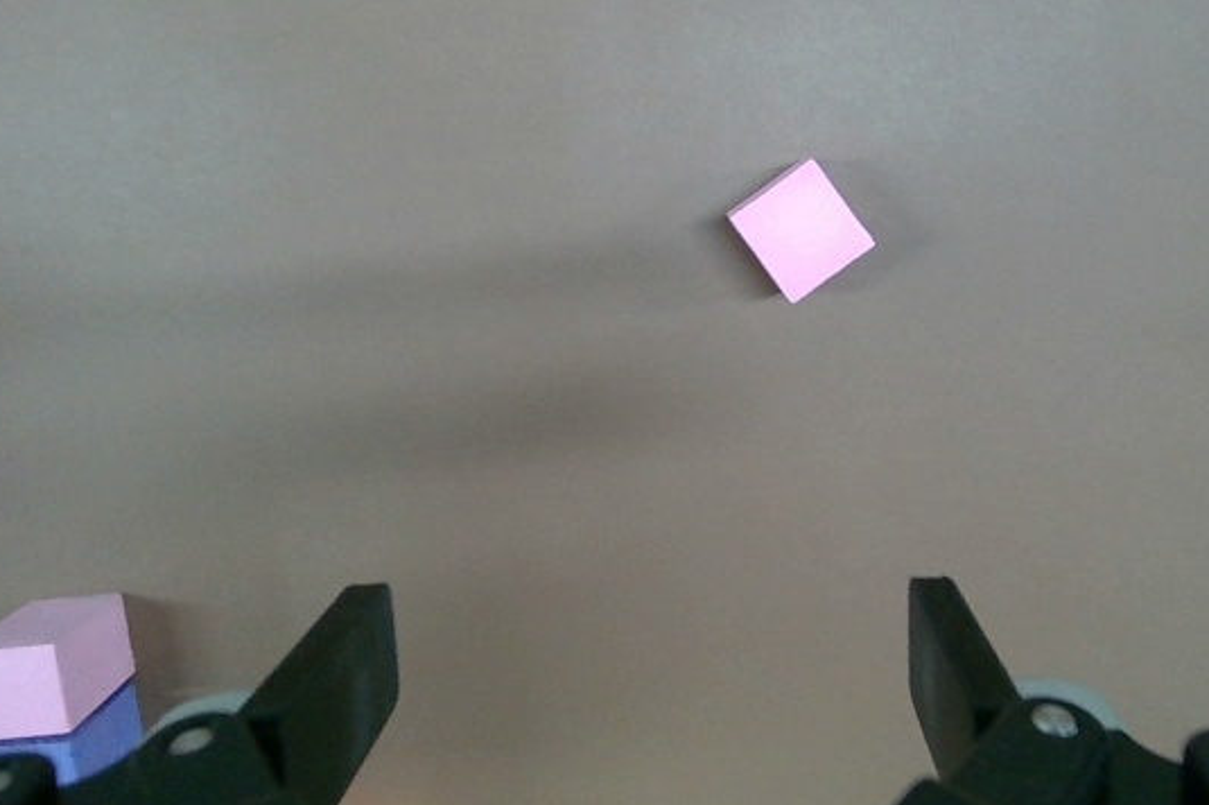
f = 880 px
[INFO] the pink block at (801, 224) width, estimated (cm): 5.7
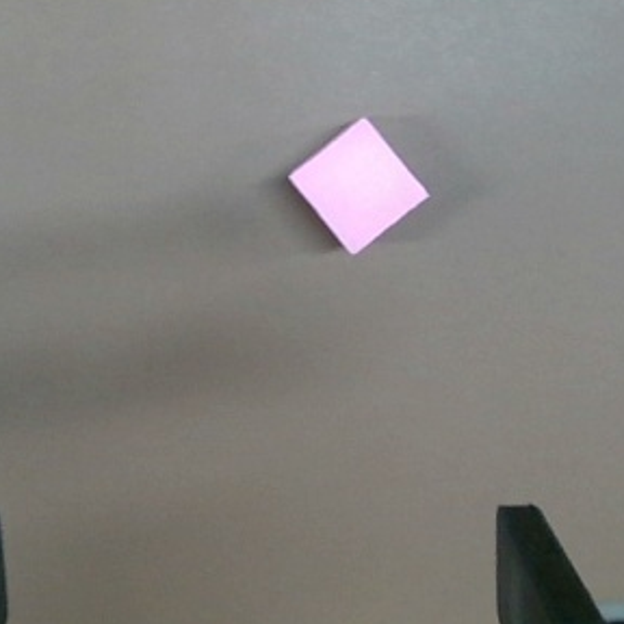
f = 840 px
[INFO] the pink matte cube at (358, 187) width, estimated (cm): 5.8
